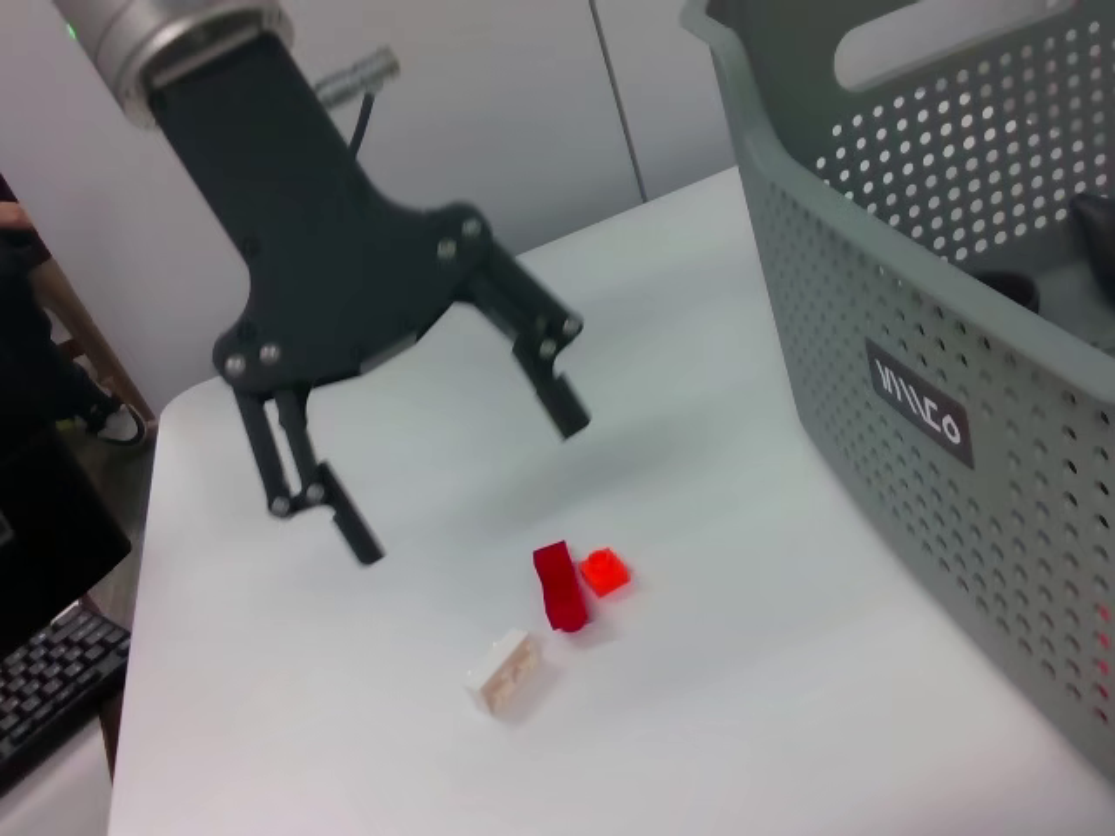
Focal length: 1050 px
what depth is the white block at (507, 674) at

0.406 metres

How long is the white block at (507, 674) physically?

0.034 metres

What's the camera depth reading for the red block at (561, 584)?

0.432 metres

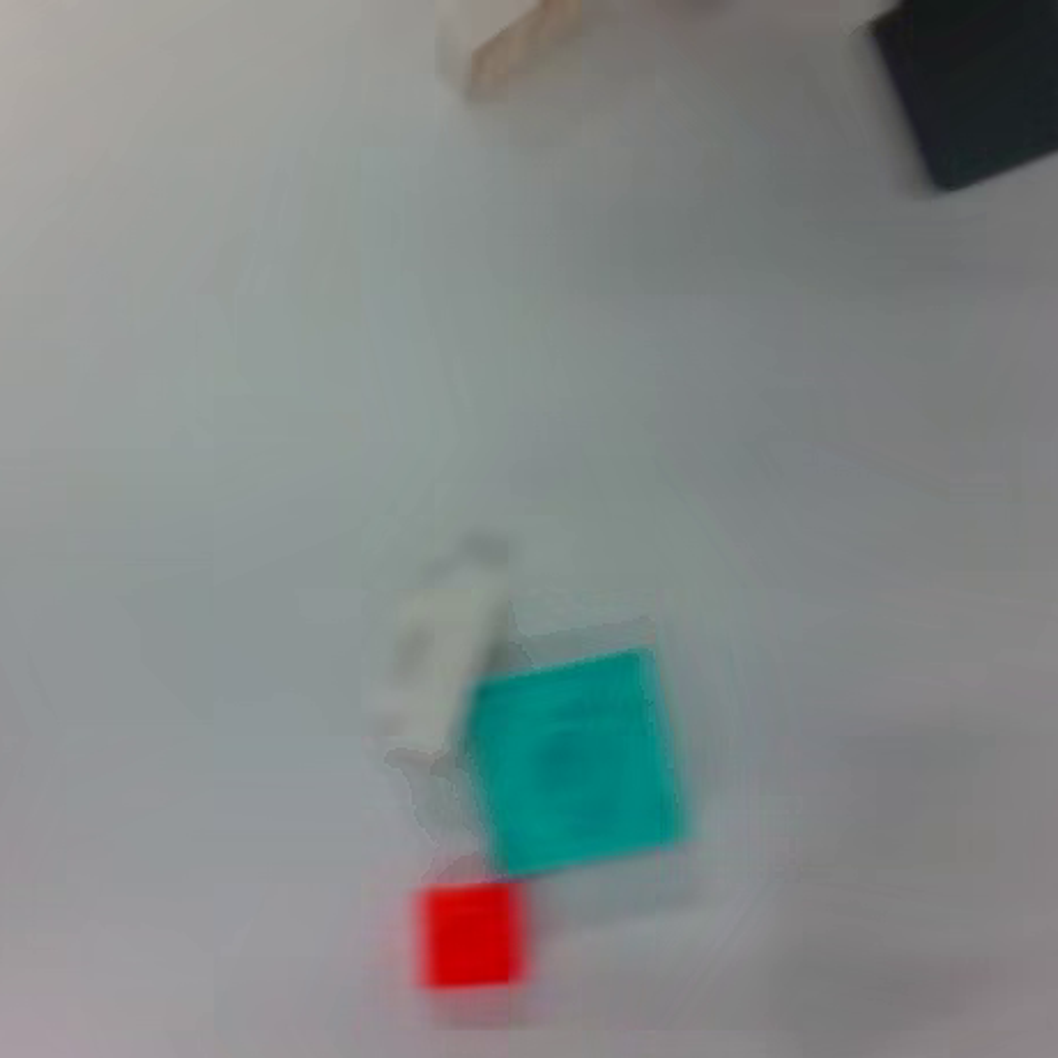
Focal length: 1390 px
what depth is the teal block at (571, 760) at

0.232 metres

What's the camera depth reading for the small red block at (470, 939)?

0.228 metres

